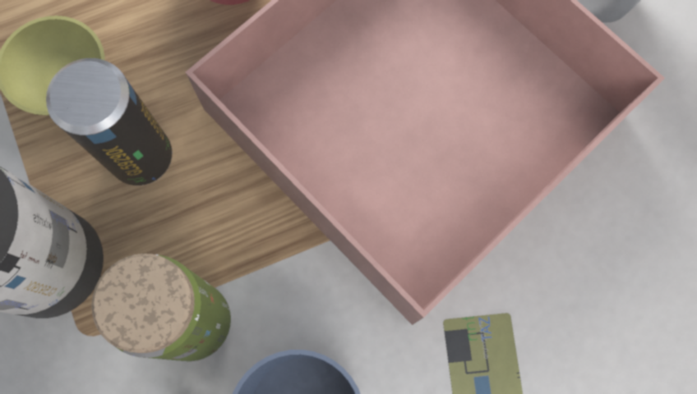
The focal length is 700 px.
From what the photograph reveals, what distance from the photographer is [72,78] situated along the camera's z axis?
1.488 ft

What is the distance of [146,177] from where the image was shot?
0.556 metres

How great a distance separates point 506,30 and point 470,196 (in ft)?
0.504

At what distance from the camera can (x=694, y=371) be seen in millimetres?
547

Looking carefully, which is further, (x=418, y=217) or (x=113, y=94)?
(x=418, y=217)

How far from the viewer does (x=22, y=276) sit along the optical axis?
0.436 meters

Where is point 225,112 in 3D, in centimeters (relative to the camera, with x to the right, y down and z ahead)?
(-8.9, -6.2, 51.2)

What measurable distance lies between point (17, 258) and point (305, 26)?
309mm

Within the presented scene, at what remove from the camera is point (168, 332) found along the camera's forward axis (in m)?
0.398

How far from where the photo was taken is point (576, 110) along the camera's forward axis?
594 millimetres

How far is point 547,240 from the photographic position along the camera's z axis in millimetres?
570

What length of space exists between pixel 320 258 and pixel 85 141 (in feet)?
0.657

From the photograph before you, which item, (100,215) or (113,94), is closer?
(113,94)

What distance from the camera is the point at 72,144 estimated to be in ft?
1.911

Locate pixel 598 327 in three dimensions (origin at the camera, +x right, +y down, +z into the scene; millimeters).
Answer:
(197, 103, 554)

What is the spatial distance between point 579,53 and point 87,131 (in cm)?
38.7
